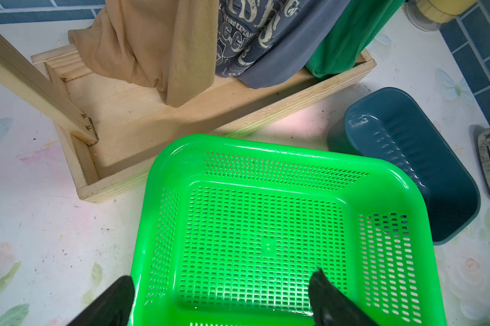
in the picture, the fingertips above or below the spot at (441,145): below
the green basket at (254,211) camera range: 0.318 m
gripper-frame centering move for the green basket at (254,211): right 0.059 m, then down 0.114 m
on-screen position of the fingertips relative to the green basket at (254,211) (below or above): below
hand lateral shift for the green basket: right 0.059 m
